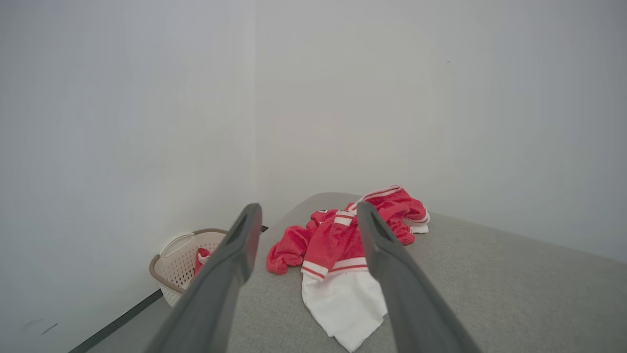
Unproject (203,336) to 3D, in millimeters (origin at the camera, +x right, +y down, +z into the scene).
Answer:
(-25, 38, 53)

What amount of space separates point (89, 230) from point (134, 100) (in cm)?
29.7

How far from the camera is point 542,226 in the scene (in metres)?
0.584

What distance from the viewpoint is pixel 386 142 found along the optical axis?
67.9 centimetres

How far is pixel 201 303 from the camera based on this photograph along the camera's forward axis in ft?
0.194

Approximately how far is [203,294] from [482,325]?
1.071 ft

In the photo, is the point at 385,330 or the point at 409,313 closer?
the point at 409,313

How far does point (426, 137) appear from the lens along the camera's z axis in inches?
24.85

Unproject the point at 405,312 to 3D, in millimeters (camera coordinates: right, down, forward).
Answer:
(23, 36, 59)

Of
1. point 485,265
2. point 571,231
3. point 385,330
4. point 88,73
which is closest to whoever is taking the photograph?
point 385,330

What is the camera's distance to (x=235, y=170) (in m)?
0.867

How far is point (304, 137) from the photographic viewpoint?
79.0 cm

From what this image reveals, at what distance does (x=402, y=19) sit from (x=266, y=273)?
0.635 m

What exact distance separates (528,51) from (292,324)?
698 mm

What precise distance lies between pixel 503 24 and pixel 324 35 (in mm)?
424

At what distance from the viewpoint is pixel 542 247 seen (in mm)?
382

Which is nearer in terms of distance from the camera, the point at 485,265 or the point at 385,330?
the point at 385,330

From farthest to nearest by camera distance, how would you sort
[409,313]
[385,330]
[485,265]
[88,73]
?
[88,73] > [485,265] > [385,330] > [409,313]

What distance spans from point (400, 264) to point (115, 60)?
64.0 cm

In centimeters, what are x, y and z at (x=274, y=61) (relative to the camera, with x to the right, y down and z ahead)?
(-11.9, -34.3, 76.2)

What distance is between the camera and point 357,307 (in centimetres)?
27.8

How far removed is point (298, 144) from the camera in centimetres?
80.7

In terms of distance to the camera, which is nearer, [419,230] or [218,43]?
[419,230]
